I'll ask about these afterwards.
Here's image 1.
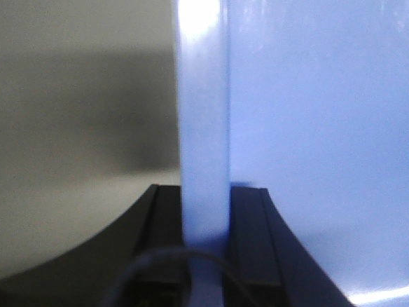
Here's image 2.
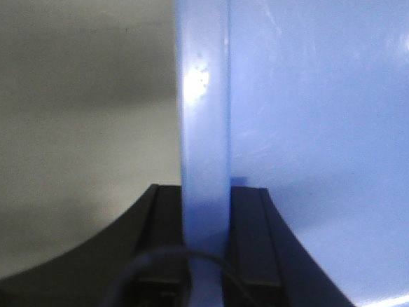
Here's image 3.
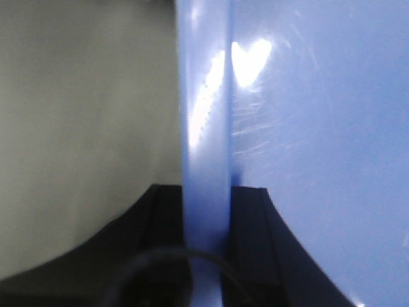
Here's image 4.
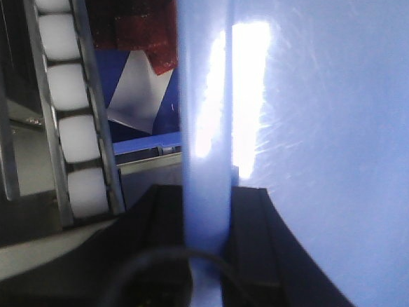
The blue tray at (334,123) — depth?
17.6 cm

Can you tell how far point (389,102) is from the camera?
18.0 cm

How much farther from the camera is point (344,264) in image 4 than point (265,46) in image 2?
8.0 cm

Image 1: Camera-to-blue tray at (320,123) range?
14.1 cm

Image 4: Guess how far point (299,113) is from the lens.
17.0 cm

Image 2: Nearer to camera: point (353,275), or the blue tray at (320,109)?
the blue tray at (320,109)

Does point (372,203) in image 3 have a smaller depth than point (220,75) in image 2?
no

